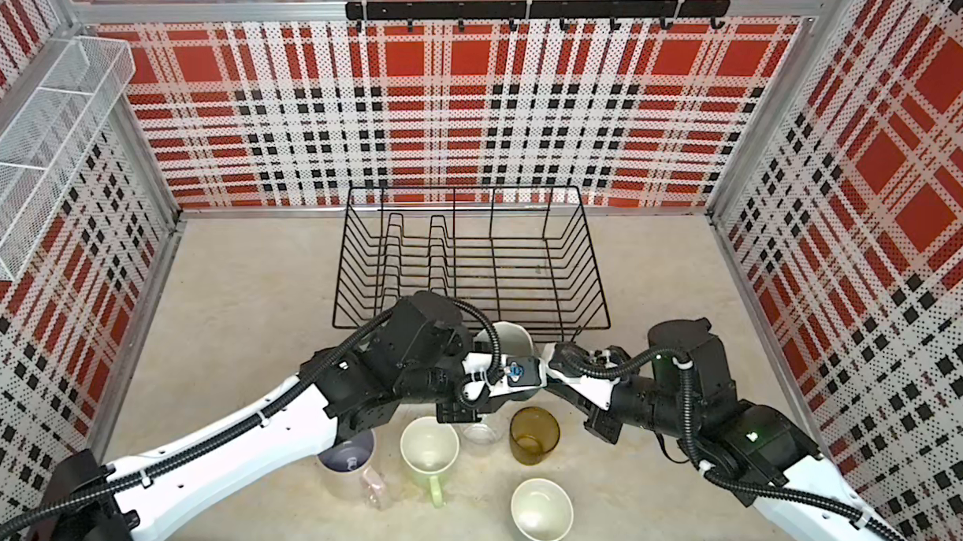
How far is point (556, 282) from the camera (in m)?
1.097
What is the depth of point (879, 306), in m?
0.843
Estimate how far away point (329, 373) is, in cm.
54.5
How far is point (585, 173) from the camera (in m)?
1.236
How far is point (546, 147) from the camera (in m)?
1.181
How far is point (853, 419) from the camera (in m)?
0.890
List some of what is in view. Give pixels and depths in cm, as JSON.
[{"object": "amber glass cup", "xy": [534, 433], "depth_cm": 90.1}, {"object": "white grey-handled mug", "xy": [542, 511], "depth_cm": 85.1}]
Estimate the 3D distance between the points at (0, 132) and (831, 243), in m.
1.232
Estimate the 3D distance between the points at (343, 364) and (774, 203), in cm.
93.9
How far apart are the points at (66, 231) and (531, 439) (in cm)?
80.9
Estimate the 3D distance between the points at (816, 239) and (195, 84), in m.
1.117
